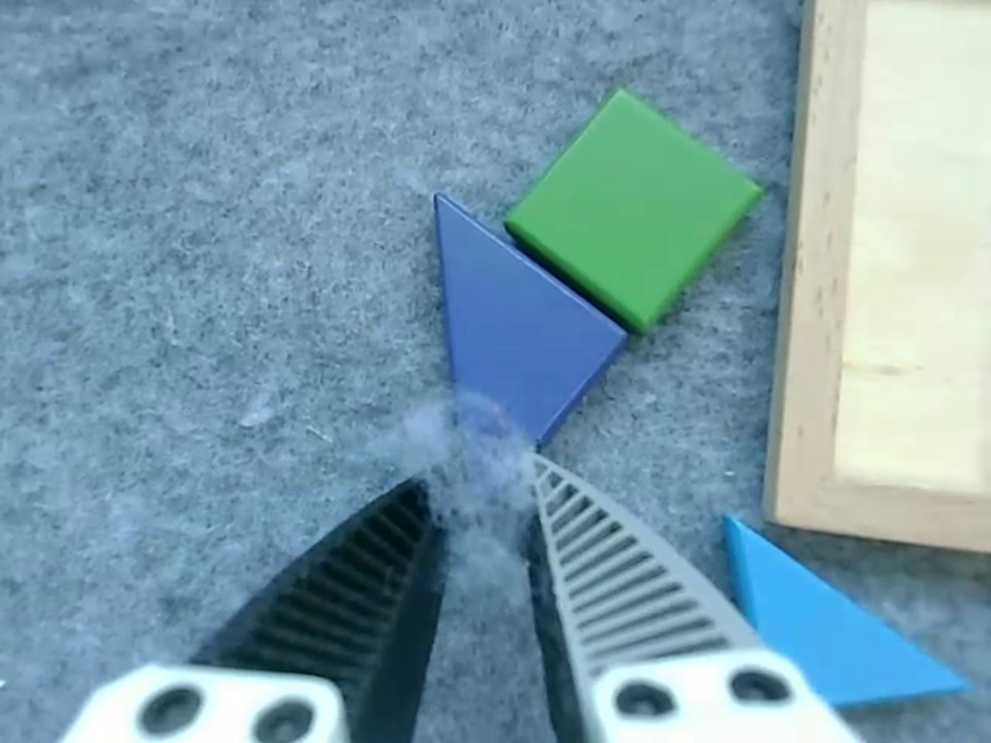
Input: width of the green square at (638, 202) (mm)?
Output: 33
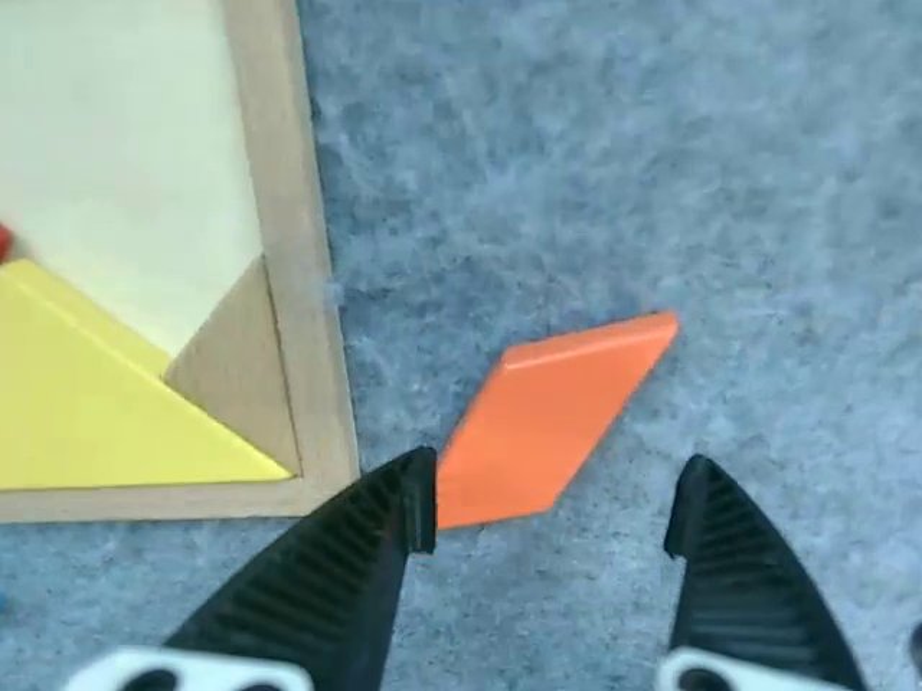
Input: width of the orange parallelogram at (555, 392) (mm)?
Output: 26
